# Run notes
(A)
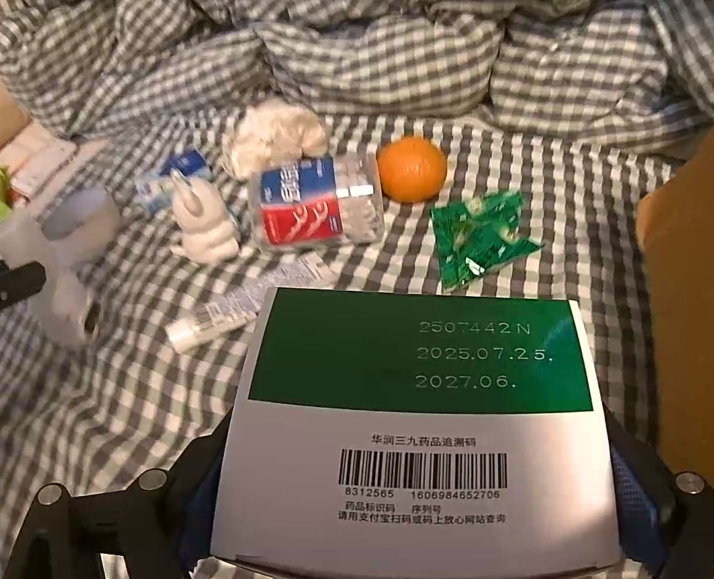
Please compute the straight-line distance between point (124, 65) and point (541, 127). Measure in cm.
Approx. 48.7 centimetres.
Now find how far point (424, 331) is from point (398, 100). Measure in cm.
Approx. 32.9 centimetres.
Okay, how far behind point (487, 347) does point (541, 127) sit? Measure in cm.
Approx. 24.0 centimetres.
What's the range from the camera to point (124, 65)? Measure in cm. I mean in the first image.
Approx. 39.1 centimetres.
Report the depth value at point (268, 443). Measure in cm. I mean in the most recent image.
Approx. 8.7 centimetres.
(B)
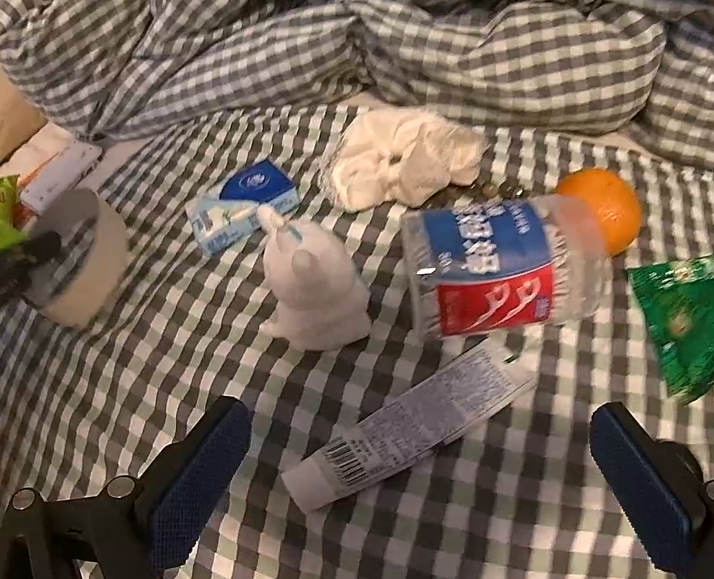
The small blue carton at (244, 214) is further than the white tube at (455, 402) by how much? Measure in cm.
Approx. 8.3 centimetres.
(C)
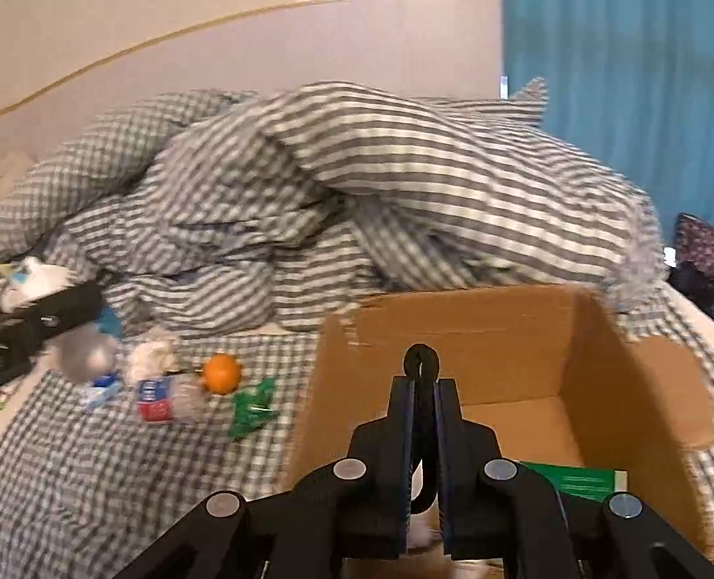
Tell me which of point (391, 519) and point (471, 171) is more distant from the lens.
Point (471, 171).
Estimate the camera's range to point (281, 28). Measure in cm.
Approx. 113.6 centimetres.
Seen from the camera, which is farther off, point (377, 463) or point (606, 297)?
Point (606, 297).
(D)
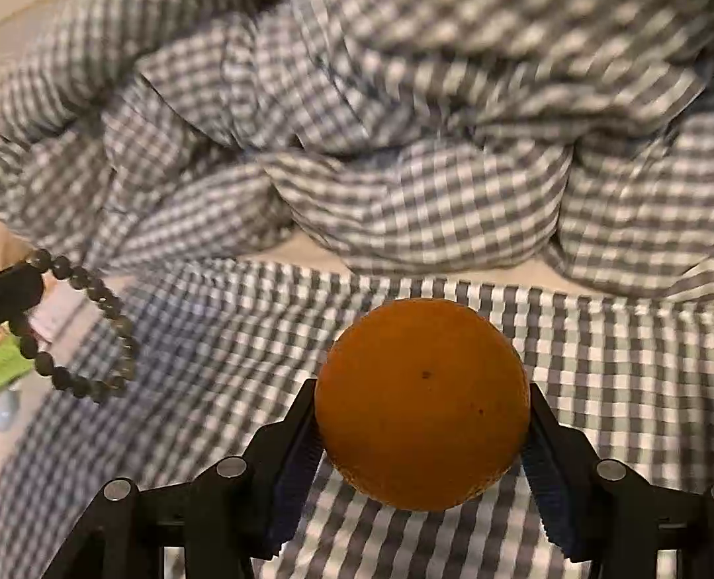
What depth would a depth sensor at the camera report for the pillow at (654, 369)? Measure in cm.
Approx. 21.7 centimetres.
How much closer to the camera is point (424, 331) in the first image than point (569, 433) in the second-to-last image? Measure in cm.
26.2 centimetres.
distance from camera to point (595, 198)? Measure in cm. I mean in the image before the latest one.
Approx. 36.0 centimetres.
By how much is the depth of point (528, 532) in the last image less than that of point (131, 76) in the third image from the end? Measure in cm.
14.3 centimetres.
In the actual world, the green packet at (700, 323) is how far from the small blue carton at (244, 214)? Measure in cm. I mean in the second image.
Approx. 26.8 centimetres.
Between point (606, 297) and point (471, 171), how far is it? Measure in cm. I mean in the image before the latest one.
Approx. 21.4 centimetres.
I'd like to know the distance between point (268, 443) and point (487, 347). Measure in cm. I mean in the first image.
Approx. 5.7 centimetres.
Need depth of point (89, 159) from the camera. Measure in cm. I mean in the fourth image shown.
Approx. 37.2 centimetres.
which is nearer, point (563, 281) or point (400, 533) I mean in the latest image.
Point (400, 533).
